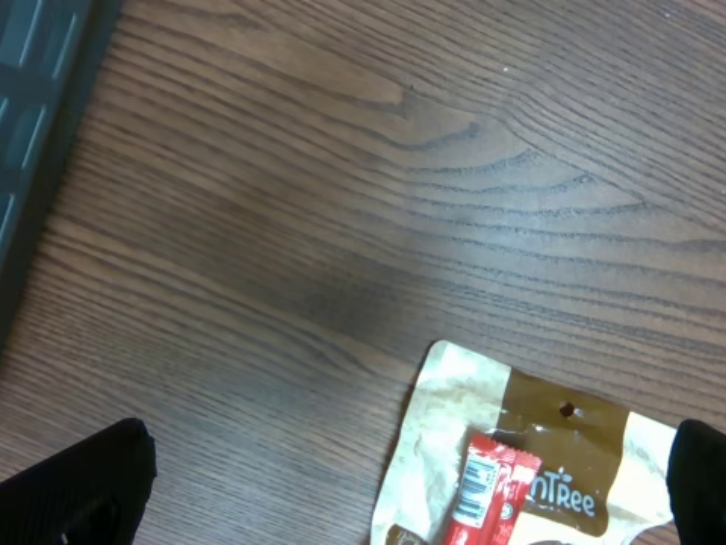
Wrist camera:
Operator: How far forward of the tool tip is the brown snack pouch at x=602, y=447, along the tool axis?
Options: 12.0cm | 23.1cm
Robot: 12.0cm
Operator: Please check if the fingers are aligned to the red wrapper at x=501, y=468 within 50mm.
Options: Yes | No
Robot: No
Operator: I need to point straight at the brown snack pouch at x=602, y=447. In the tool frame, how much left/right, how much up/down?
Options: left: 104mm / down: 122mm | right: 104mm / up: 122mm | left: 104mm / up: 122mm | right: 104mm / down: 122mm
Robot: right: 104mm / down: 122mm
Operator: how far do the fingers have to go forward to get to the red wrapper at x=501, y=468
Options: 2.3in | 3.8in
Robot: 3.8in
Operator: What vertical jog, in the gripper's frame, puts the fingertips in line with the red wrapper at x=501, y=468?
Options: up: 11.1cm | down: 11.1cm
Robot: down: 11.1cm
